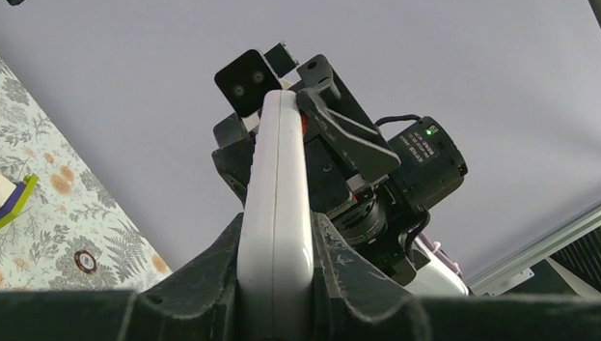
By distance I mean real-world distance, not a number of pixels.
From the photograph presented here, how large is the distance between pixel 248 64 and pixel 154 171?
0.566 m

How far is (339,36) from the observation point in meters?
0.768

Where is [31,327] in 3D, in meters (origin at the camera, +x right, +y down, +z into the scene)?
(-0.021, 0.012, 0.032)

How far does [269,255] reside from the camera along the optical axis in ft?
0.283

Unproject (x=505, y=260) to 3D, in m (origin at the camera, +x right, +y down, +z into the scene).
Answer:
(0.431, 0.189, 0.883)

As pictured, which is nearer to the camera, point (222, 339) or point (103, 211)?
point (222, 339)

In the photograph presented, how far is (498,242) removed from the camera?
2.879 ft

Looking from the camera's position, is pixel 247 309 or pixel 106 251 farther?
pixel 106 251

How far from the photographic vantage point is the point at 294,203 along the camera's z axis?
0.104 m

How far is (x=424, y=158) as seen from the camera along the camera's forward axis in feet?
1.020

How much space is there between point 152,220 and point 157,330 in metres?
0.847

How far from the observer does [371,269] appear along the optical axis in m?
0.093

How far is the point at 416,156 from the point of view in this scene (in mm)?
312

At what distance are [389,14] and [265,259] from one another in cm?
76.0

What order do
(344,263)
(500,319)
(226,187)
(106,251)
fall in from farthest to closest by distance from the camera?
(226,187) > (106,251) > (344,263) > (500,319)

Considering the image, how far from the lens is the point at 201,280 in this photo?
8.3 cm

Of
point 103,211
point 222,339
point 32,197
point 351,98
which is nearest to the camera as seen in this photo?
point 222,339

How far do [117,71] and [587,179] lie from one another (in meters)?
0.955

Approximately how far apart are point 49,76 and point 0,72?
0.080 metres

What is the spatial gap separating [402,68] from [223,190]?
42.1cm

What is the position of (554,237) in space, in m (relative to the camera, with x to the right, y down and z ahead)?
(0.524, 0.138, 0.865)

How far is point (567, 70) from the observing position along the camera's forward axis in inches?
31.37

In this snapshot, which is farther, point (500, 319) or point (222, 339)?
point (222, 339)
